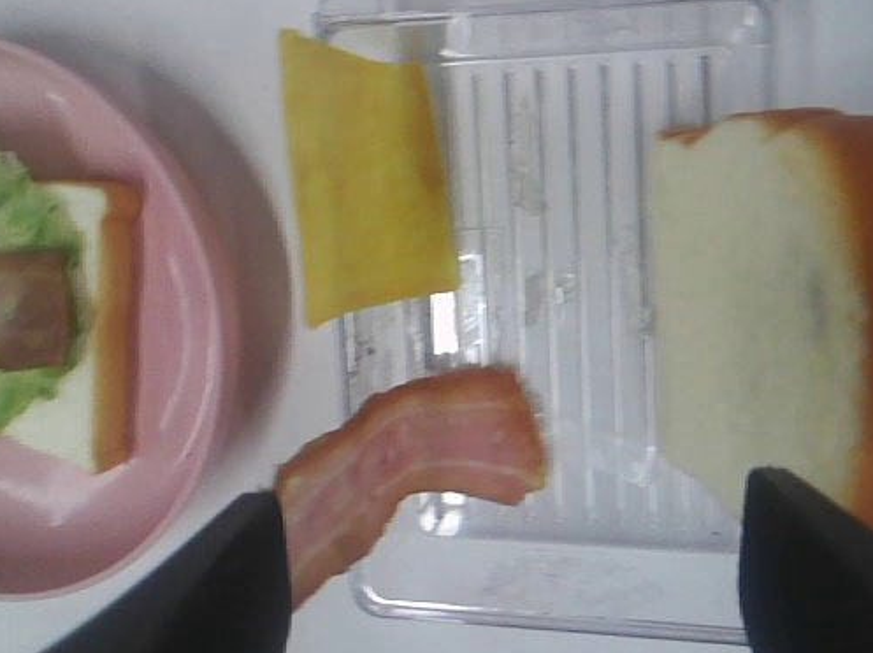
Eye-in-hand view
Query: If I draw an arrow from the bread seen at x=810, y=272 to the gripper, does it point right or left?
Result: Left.
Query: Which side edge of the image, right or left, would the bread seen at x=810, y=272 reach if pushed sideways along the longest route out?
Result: Left.
